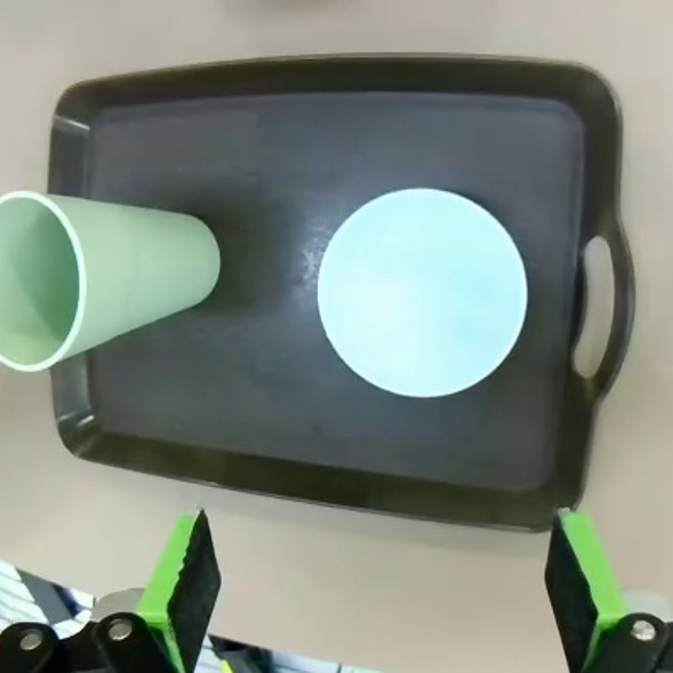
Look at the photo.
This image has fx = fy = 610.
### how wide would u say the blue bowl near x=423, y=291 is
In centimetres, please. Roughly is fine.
11 cm

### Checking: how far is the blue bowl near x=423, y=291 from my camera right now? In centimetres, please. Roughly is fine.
33 cm

